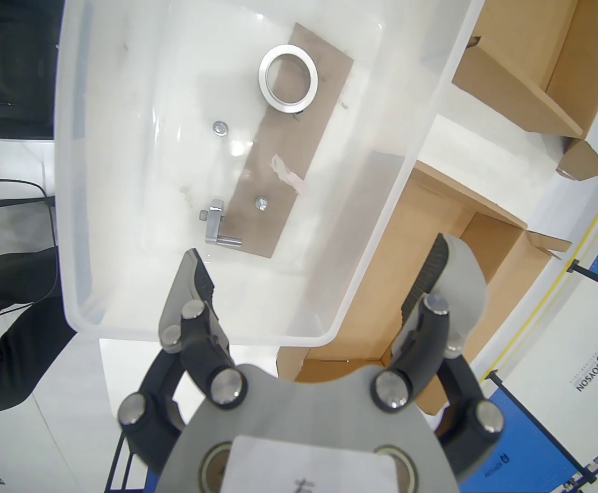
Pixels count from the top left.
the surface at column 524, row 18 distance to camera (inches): 8.7
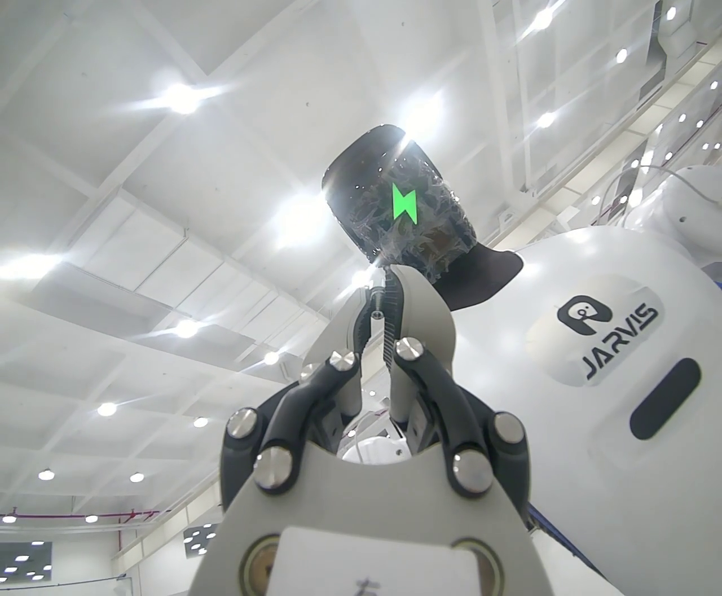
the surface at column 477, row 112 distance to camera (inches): 147.7
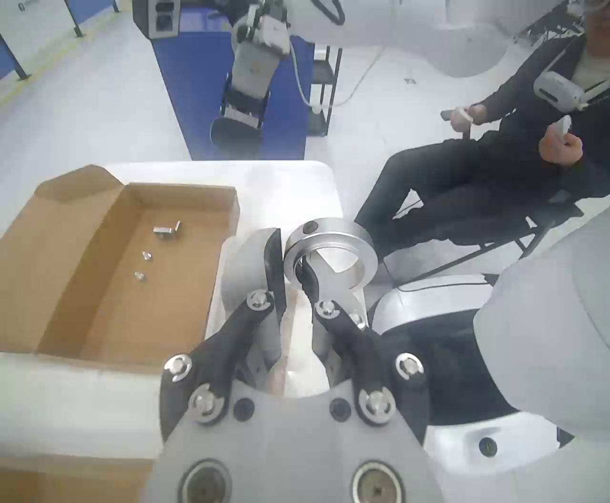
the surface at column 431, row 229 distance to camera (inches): 32.5
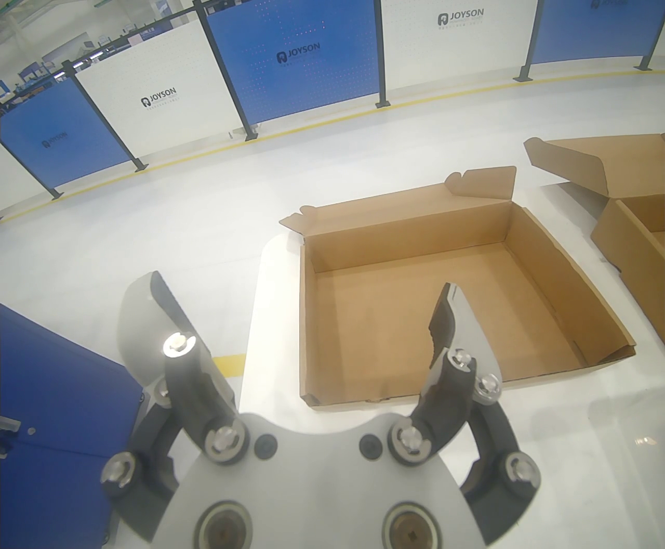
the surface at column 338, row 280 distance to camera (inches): 15.7
